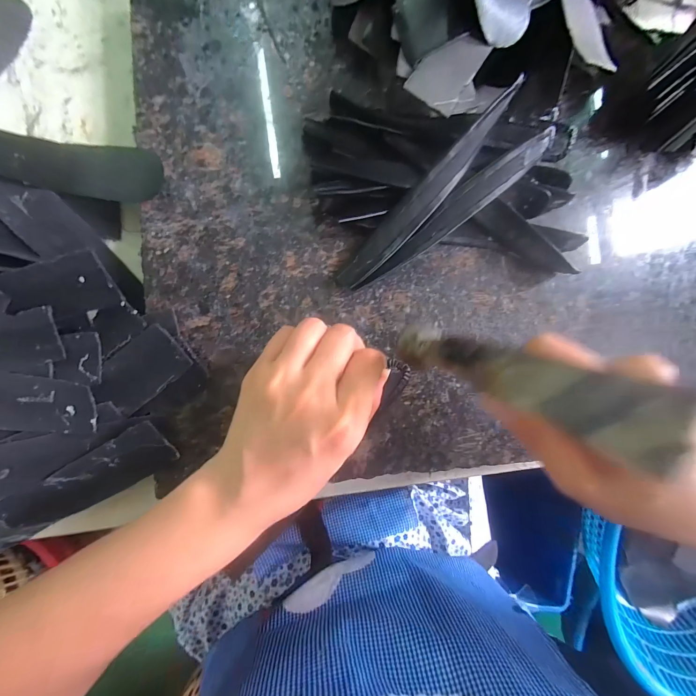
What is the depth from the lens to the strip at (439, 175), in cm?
22.1
